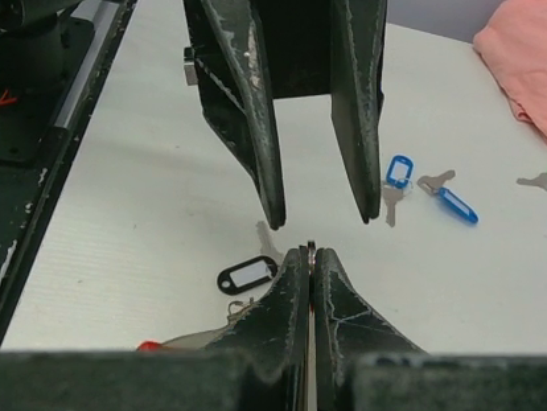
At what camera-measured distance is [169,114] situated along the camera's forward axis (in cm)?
48.6

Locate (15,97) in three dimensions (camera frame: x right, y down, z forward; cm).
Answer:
(-21.2, -8.9, 44.2)

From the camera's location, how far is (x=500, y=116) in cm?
59.7

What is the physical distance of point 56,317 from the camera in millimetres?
348

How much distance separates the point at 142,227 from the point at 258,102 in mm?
271

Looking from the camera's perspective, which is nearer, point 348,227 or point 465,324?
point 465,324

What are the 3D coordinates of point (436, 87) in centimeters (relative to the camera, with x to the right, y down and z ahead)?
(19.7, -14.2, 60.7)

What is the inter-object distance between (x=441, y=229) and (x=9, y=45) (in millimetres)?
388

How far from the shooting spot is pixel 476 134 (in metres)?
0.57

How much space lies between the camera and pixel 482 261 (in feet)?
1.48

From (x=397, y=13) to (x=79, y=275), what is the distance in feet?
1.89

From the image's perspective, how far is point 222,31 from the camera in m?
0.15

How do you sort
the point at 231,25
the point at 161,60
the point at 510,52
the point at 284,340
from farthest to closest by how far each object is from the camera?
1. the point at 510,52
2. the point at 161,60
3. the point at 231,25
4. the point at 284,340

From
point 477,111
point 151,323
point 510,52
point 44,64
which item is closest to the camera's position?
point 151,323

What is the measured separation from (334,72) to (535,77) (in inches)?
21.01

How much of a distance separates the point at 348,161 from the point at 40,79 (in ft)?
1.19

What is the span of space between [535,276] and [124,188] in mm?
367

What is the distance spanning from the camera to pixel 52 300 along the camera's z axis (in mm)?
355

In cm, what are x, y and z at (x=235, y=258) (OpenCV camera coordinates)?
(-2.8, 4.1, 40.2)

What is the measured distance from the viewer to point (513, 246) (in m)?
0.47

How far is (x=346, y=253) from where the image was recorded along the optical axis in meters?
0.43

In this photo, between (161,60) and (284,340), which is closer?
(284,340)
